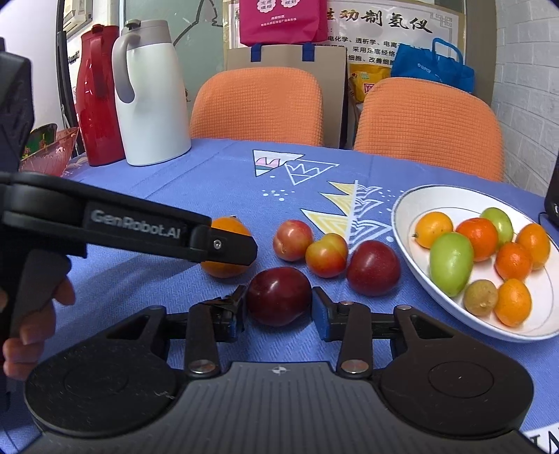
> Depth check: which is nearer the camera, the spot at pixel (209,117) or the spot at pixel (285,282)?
The spot at pixel (285,282).
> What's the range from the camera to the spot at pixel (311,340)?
0.15 meters.
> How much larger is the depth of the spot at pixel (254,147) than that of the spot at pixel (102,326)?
0.30 meters.
